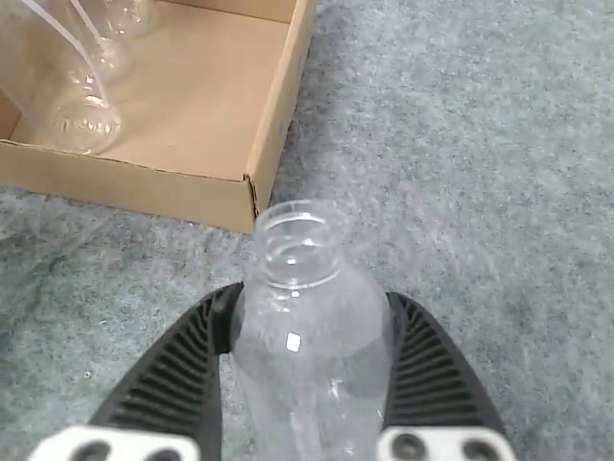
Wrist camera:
From where the picture was taken, point (493, 243) is about 24.7 cm away.
The depth of point (36, 170) is 21.6 cm.
The distance between the lens and point (283, 150) is 26.7 cm.
